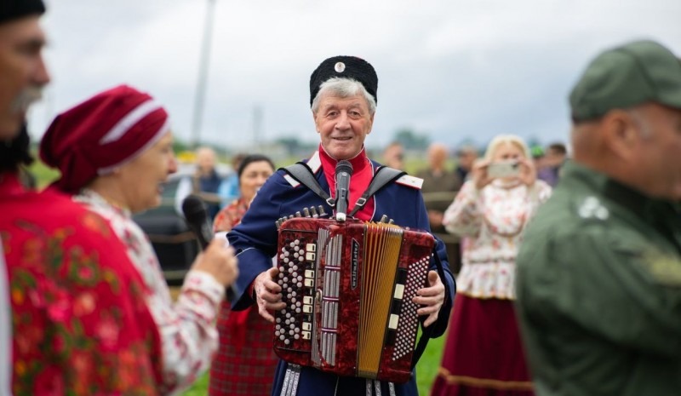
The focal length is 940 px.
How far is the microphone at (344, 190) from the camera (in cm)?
403.1
